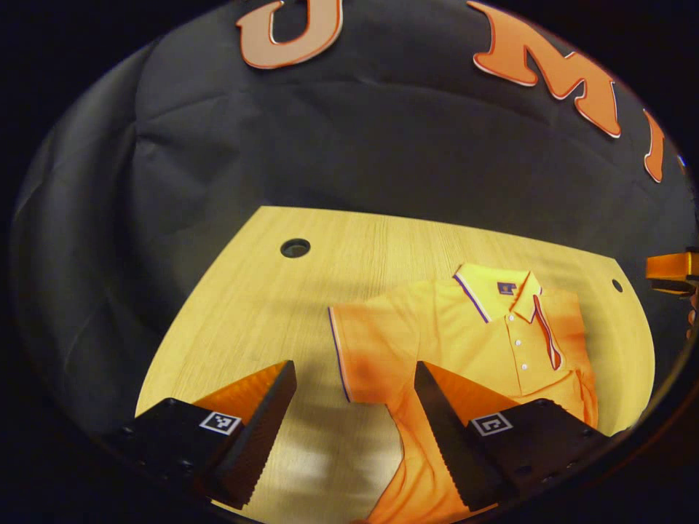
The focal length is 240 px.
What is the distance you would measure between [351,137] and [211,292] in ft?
1.339

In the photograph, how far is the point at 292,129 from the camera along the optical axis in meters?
0.391

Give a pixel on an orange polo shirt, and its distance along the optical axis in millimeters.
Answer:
(473, 342), 277 millimeters

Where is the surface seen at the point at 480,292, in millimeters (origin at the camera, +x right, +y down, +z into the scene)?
(220, 57, 344)

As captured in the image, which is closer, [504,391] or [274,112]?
[504,391]

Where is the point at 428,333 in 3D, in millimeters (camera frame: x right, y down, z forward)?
(108, 112, 293)

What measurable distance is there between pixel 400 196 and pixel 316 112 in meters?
0.271

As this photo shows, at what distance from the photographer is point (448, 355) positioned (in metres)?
0.265

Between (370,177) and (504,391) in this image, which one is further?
(370,177)

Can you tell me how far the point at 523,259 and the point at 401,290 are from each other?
0.329m

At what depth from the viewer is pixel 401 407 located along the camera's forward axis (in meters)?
0.210

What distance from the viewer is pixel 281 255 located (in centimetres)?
41.5

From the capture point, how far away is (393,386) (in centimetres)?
23.4

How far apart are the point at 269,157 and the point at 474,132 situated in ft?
1.402

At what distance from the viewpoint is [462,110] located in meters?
0.296

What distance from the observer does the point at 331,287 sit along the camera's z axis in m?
0.359

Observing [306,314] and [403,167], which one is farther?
[403,167]

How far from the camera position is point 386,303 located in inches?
13.09

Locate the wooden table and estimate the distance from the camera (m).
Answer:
[255,291], 0.348 m
